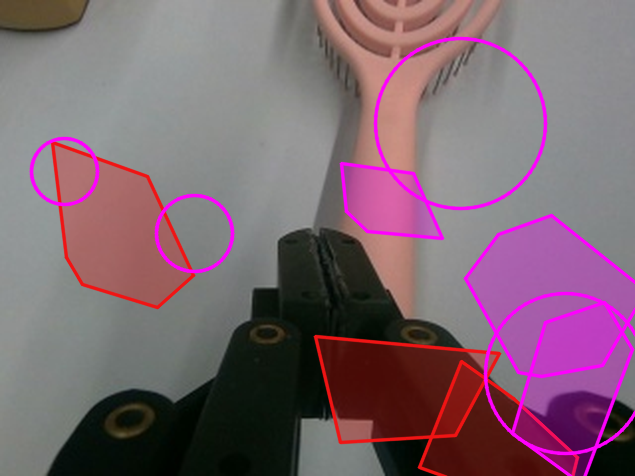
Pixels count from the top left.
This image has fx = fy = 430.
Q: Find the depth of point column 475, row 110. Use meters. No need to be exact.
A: 0.19 meters
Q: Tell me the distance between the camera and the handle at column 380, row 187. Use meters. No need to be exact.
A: 0.15 meters
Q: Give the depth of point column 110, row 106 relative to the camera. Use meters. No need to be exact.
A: 0.19 meters
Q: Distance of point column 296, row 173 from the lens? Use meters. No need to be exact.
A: 0.18 meters
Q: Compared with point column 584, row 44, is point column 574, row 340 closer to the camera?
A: yep
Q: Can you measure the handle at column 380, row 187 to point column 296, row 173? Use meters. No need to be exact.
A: 0.04 meters
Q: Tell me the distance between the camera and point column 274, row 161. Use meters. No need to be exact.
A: 0.18 meters
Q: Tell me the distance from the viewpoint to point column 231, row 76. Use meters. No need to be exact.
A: 0.19 meters
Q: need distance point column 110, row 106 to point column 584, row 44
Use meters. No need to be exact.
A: 0.21 meters
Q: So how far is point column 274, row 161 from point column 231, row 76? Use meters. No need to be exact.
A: 0.05 meters
